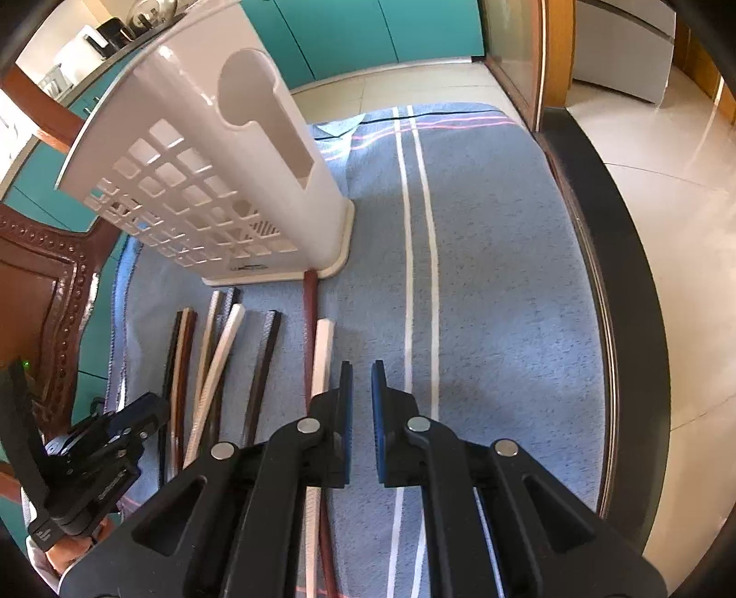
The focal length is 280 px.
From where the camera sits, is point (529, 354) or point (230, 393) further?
point (230, 393)

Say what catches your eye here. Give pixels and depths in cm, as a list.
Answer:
- worktop (514, 276): 12.9 cm
- dark red chopstick (311, 322): 16.7 cm
- white chopstick (323, 354): 15.5 cm

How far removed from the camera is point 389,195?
0.582 feet

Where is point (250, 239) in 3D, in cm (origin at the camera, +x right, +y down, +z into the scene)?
(-6.0, -3.2, 14.0)

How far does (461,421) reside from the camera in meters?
0.115

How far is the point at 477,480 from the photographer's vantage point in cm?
6.3

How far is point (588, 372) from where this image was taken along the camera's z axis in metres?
0.093

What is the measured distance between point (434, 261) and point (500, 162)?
8.8 cm

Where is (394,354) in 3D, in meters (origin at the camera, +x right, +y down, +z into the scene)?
(0.016, 0.028, 0.141)

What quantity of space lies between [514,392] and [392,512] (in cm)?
8.1

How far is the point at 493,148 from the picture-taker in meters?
0.165

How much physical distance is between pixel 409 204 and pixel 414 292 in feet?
0.197

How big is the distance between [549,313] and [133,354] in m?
0.358

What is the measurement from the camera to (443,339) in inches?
5.29

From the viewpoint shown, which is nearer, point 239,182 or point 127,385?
point 239,182

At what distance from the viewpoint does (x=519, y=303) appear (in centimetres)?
12.3

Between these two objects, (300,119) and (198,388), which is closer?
(300,119)

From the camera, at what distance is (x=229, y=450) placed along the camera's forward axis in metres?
0.064
